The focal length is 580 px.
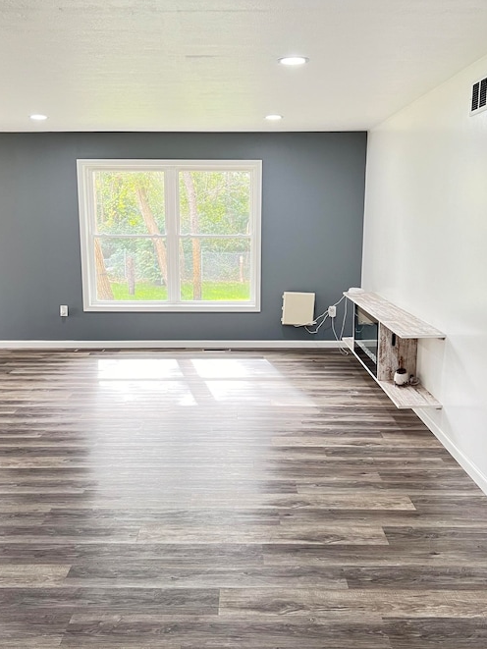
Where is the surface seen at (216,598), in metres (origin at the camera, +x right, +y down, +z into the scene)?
(-0.11, 1.10, 2.31)

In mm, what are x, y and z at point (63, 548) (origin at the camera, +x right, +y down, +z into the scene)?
(-837, 1041, 2668)

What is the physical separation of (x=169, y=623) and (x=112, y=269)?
4997mm

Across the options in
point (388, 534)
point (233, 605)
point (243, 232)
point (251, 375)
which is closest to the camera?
point (233, 605)

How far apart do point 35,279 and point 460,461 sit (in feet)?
16.3

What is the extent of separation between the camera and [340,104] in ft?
15.2

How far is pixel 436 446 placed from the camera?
3918 mm

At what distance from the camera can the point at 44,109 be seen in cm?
481

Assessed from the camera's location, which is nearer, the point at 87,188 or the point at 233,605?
the point at 233,605

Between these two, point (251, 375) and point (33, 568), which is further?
point (251, 375)

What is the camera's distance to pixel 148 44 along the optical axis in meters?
2.92

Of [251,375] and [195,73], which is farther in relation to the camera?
[251,375]

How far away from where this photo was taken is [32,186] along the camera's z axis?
6421 mm

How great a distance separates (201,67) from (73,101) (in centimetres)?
152

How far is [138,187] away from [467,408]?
4445 mm

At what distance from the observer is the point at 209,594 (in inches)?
92.0

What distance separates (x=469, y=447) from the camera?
351 cm

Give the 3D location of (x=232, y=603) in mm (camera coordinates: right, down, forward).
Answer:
(-45, 1108, 2283)

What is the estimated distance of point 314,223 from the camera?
651cm

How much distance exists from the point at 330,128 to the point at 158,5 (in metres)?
3.97

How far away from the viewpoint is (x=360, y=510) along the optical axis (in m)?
3.04

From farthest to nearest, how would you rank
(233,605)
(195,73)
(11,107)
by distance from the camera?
(11,107)
(195,73)
(233,605)

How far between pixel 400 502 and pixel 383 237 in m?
3.18
